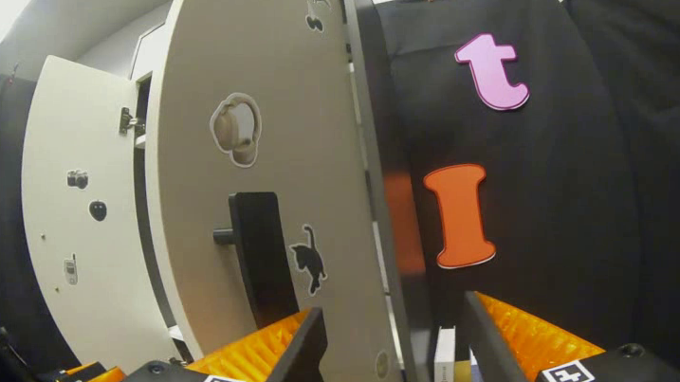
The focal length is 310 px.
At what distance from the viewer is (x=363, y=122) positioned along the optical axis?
339 mm

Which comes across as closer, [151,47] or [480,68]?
[151,47]

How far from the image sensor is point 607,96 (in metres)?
0.55

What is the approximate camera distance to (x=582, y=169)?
59.2cm

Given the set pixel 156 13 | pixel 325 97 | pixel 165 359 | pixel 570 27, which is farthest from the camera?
pixel 156 13

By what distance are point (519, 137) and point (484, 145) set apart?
100mm

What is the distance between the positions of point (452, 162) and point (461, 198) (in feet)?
0.34

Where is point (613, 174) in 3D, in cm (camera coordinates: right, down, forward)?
(70.7, -3.8, 55.1)

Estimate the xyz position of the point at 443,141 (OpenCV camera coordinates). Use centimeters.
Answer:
(25.9, -14.1, 71.9)

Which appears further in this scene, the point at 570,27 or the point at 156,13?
the point at 156,13

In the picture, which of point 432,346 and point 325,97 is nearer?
point 325,97

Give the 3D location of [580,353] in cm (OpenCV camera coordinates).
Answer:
(8.0, 6.8, 6.6)

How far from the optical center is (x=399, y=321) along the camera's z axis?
321 millimetres

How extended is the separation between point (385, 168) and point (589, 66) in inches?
30.20

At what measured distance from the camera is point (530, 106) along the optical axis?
0.65m

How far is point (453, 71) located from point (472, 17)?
0.25 m

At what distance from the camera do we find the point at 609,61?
1.709ft

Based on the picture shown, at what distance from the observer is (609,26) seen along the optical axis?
19.07 inches

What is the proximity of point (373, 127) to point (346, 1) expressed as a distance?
0.743 ft

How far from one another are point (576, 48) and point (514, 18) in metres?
0.22

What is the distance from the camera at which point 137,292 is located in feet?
1.53

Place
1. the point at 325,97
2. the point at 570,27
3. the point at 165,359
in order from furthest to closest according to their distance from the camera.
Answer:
the point at 570,27
the point at 165,359
the point at 325,97

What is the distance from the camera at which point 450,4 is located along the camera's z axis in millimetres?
738
